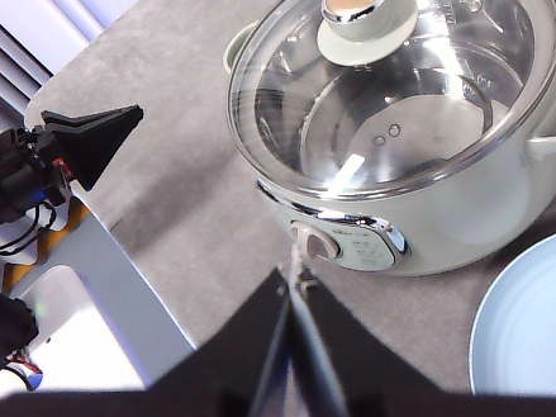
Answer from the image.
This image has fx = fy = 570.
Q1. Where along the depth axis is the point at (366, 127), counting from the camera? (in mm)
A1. Its depth is about 509 millimeters.

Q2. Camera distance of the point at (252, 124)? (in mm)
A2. I'd estimate 421 millimeters.

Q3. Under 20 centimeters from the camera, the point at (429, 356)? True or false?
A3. False

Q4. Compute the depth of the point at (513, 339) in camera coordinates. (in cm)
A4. It's about 39.0 centimeters away.

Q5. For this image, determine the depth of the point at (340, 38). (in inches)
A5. Depth: 14.4 inches.

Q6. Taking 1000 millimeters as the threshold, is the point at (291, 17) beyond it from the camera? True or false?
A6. False

